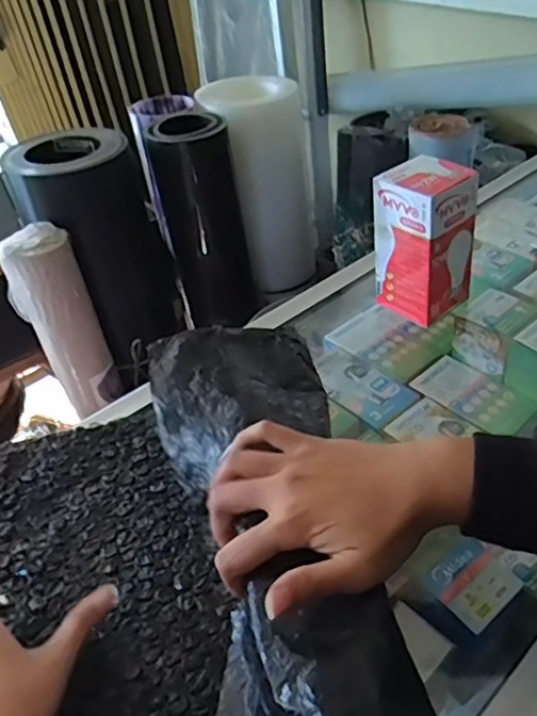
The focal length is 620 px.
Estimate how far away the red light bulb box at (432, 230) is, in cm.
56.4
